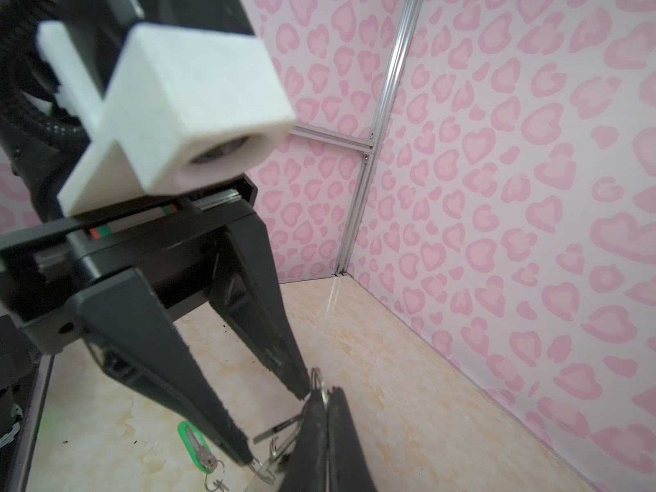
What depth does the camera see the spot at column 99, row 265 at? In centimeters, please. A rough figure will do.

9

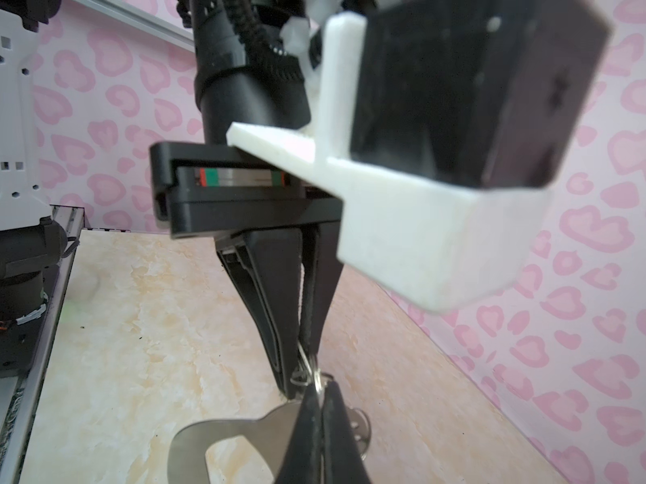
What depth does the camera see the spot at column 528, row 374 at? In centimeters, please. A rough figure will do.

55

